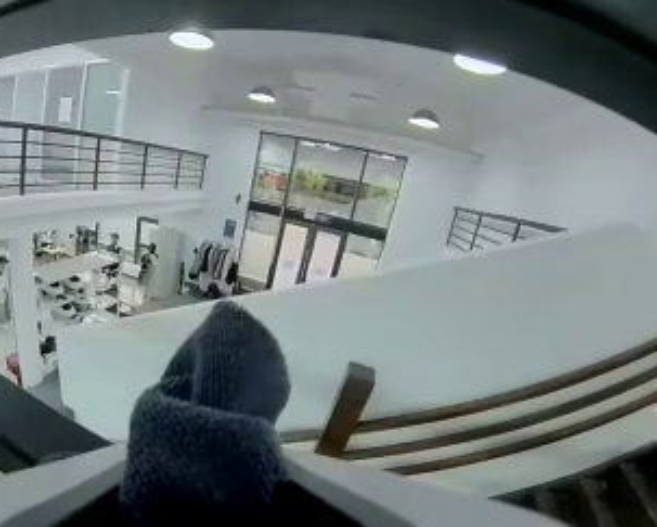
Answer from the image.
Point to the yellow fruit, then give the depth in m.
The camera can't see the yellow fruit from here.
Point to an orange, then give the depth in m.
I can't tell, because I don't see any orange.
